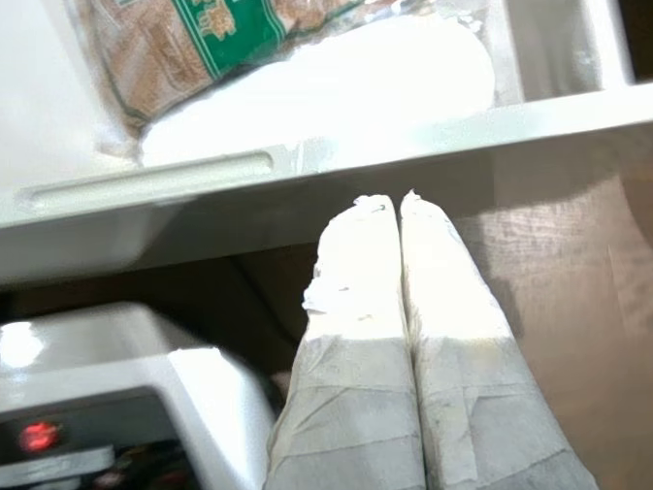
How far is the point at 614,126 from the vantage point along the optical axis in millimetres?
329

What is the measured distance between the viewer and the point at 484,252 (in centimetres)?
92.5

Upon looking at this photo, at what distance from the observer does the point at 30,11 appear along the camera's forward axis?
51.4 centimetres

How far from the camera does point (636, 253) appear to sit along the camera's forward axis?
2.996 feet

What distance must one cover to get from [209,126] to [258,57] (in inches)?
2.43

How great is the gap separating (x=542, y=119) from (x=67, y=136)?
1.199 feet

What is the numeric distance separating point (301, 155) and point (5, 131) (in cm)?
29.8

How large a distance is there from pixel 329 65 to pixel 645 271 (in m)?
0.675

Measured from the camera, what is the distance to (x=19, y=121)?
19.91 inches

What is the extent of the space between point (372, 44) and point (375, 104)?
0.044 meters

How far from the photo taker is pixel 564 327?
0.897 metres

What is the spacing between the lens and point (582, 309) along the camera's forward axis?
901 millimetres

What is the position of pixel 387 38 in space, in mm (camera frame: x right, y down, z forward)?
(44, -150, 453)

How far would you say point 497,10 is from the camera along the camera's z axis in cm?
46.7

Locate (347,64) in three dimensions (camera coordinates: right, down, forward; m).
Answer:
(0.015, -0.131, 0.453)

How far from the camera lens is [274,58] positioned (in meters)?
0.456

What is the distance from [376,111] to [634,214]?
640 mm

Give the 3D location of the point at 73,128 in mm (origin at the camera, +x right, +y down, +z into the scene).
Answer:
(-202, -93, 502)
